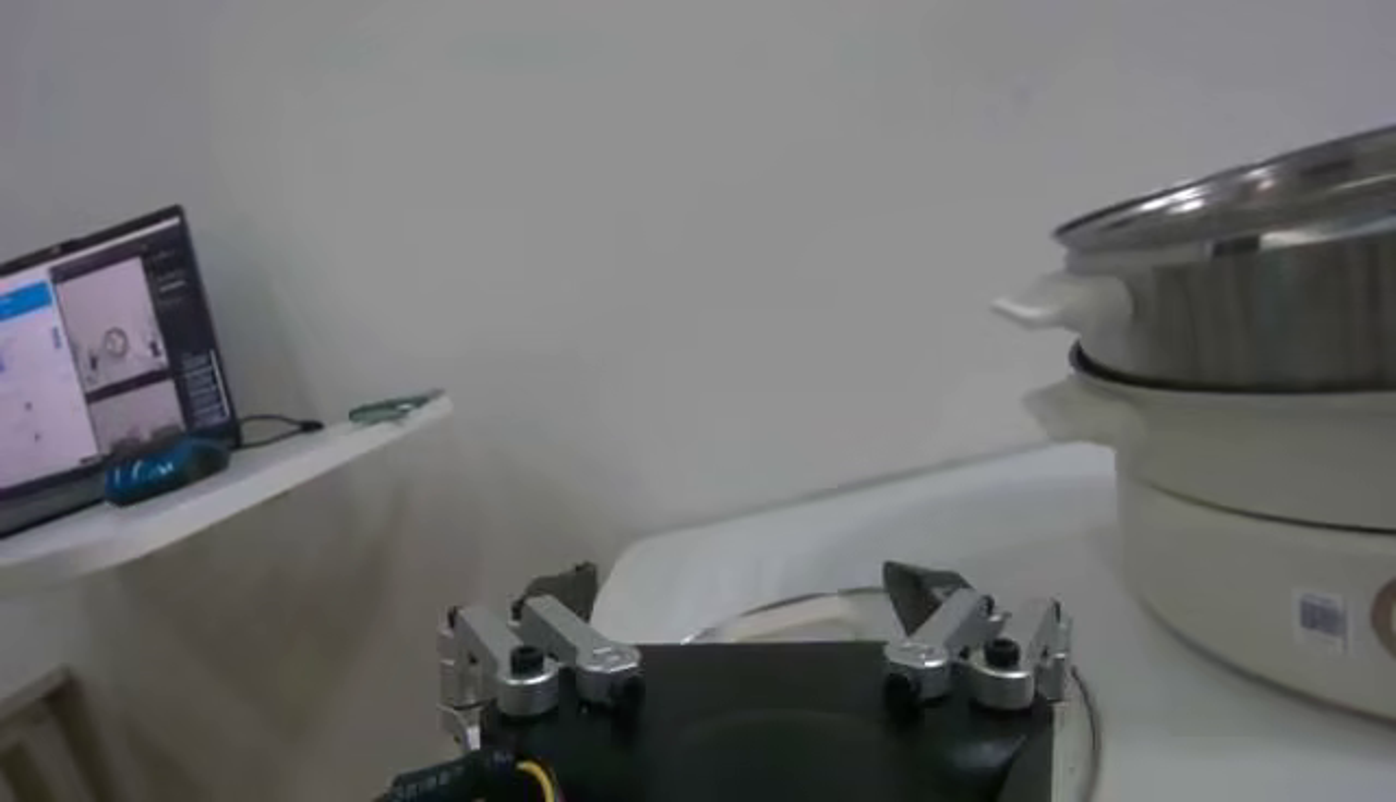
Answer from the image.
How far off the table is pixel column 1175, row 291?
0.191 metres.
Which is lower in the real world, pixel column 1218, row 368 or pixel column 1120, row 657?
Pixel column 1120, row 657.
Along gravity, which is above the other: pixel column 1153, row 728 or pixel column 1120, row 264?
Pixel column 1120, row 264.
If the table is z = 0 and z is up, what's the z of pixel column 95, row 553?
0.200 metres.
